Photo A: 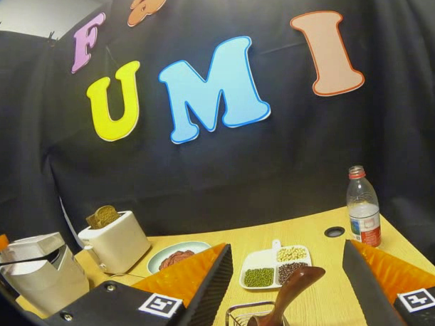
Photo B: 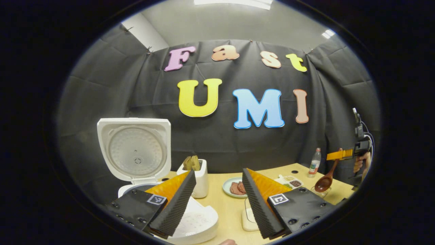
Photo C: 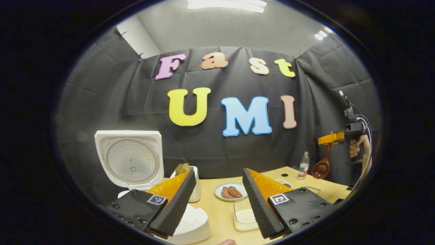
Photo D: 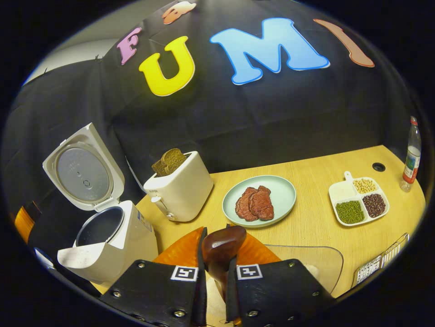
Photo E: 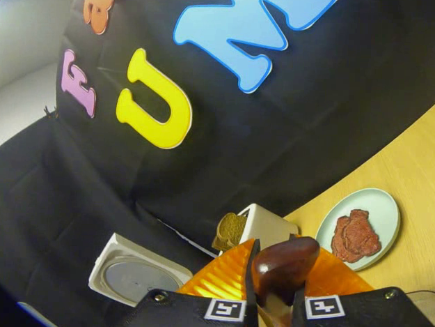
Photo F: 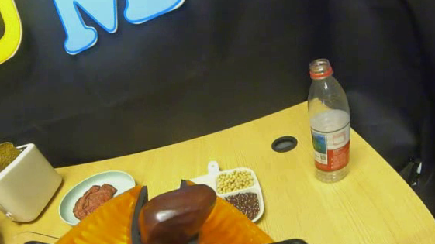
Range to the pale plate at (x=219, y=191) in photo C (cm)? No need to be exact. 58 centimeters
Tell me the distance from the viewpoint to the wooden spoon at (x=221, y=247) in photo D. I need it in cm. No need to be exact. 8 centimeters
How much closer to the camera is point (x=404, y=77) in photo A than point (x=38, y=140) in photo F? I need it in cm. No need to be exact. 25 centimeters
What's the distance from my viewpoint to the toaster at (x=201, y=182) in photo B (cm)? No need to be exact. 44 centimeters
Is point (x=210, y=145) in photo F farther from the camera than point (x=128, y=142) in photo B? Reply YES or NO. YES
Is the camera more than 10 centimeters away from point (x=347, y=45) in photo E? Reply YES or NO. YES
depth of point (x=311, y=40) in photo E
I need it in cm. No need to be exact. 36 centimeters
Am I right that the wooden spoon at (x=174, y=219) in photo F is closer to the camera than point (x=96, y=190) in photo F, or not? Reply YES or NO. YES
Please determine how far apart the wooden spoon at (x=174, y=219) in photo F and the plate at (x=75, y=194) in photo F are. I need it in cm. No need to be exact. 59 centimeters
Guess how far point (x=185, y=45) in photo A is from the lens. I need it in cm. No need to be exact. 69 centimeters
